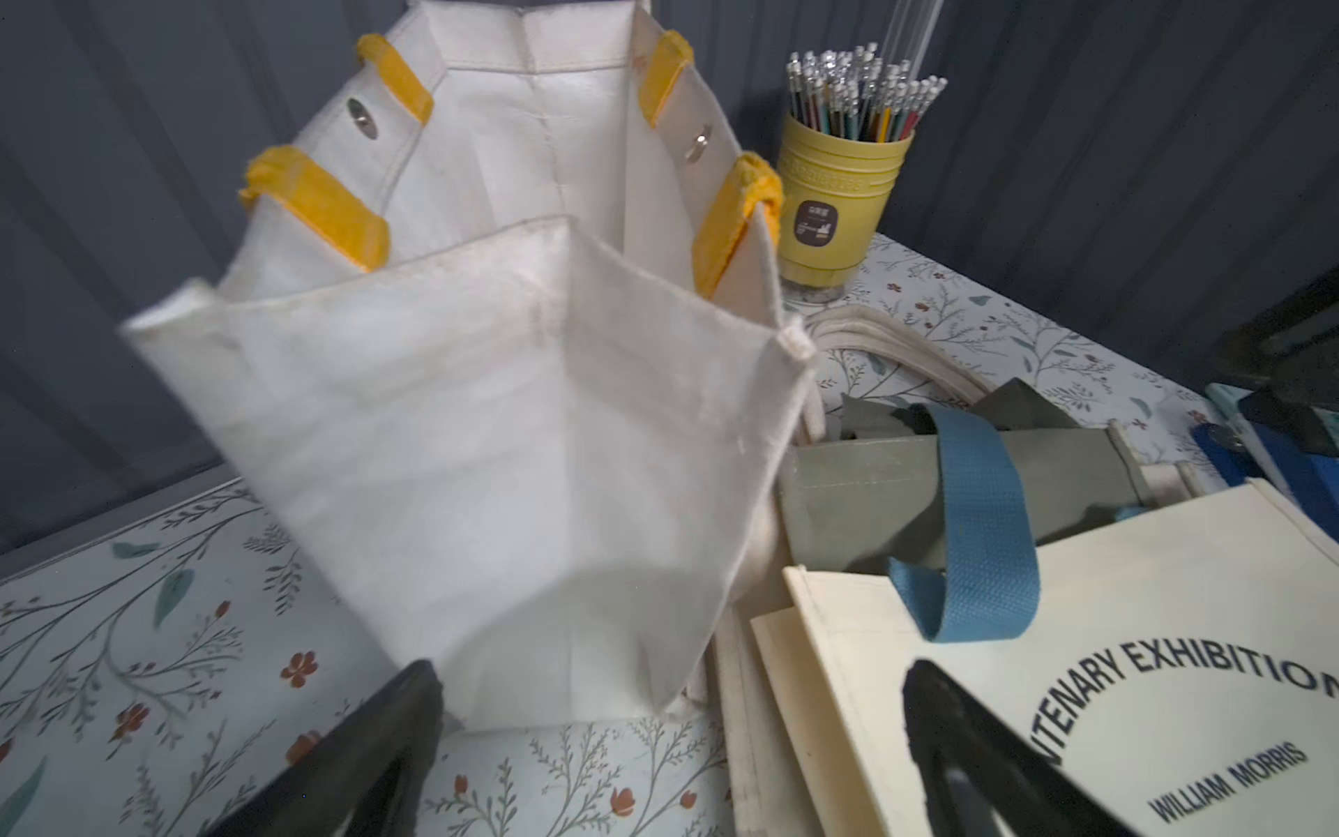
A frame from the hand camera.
The width of the cream bag at pixel (457, 361) is 0.152 m.
Measured from the camera, the cream bag at pixel (457, 361) is 0.108 m away.
